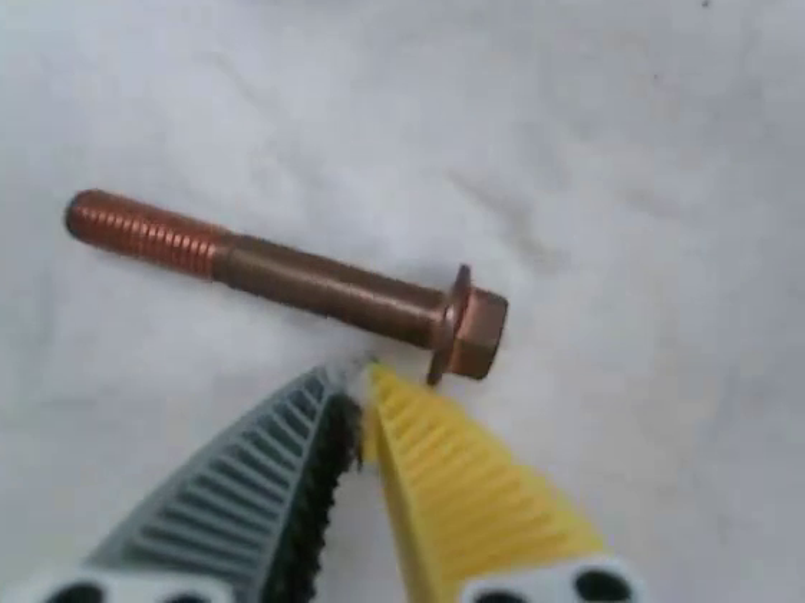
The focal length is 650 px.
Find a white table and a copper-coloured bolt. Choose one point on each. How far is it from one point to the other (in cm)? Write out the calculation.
White table: at (655, 88), depth ≈ 10.8 cm
Copper-coloured bolt: at (294, 283), depth ≈ 11.1 cm
Difference in the image plane ≈ 6.9 cm
Depth difference = 11.1 - 10.8 = 0.3 cm
Total distance = √(difference in the image plane² + depth difference²) = √(6.9² + 0.3²) = 6.9 cm
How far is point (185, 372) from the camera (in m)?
0.123
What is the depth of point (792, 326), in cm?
11.4
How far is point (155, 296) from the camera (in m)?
0.121
